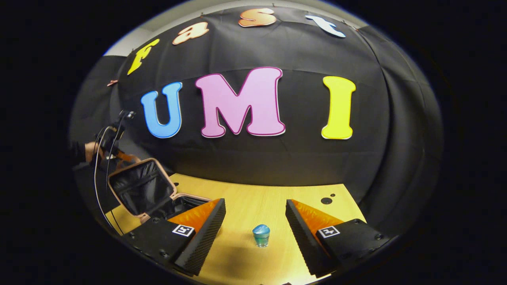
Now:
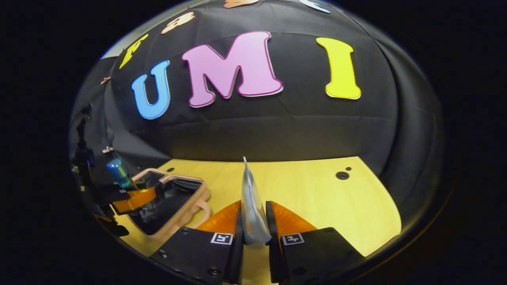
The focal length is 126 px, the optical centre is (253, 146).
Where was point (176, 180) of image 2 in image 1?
[184, 197]
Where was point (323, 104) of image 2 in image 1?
[317, 143]
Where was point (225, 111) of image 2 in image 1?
[233, 144]
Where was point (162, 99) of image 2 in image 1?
[174, 121]
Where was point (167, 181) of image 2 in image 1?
[176, 198]
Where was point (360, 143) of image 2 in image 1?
[346, 173]
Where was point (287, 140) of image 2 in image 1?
[283, 170]
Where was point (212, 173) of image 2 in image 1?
[216, 192]
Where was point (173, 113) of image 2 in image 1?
[184, 137]
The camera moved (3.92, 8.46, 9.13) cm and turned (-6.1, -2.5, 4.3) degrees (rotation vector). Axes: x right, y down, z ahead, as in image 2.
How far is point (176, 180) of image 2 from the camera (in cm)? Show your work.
In image 1: (184, 197)
Lens distortion: too large to triangulate
Estimated depth ≈ 42.2 cm
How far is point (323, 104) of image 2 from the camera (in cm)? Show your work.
In image 1: (317, 143)
Lens distortion: too large to triangulate
Estimated depth ≈ 37.5 cm
